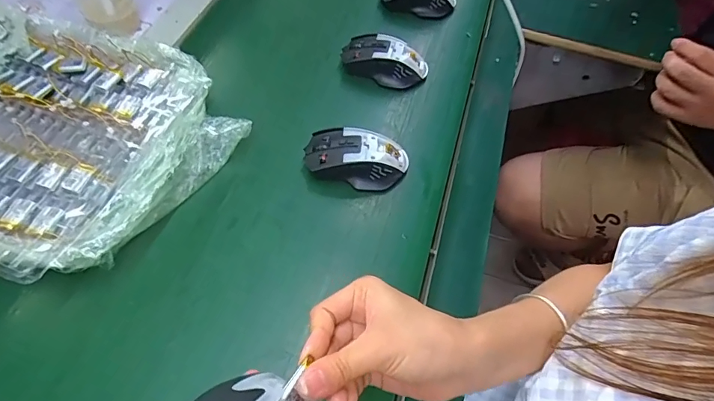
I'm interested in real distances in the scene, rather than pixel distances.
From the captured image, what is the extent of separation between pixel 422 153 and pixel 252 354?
29.8cm

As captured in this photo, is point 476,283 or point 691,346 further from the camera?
point 476,283

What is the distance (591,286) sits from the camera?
39.1cm

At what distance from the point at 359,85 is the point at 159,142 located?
10.66 inches

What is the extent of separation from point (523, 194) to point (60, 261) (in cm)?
68.9

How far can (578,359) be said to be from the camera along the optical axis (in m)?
0.259

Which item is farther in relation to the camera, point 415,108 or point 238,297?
point 415,108

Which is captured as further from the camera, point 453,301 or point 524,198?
point 524,198

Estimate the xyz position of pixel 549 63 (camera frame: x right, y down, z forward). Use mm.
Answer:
(313, -223, 700)

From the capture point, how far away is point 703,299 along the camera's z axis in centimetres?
21.1

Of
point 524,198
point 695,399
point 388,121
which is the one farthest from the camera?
point 524,198

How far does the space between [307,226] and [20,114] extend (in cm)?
32.8

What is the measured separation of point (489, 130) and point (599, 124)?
0.362 metres

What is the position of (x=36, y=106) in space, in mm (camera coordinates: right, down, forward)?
(-337, -99, 452)

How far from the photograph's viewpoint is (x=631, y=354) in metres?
0.231

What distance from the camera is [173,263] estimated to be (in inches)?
16.99

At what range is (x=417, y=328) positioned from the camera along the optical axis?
0.838 ft

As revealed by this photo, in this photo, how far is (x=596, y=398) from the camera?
0.240 meters

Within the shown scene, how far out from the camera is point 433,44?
0.646 m

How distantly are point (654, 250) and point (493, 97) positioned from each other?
0.383 meters

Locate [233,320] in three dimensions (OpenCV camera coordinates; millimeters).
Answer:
(-114, 111, 399)

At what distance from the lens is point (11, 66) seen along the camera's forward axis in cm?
48.3

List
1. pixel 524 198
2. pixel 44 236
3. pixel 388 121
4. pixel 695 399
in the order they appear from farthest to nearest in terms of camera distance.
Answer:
pixel 524 198
pixel 388 121
pixel 44 236
pixel 695 399
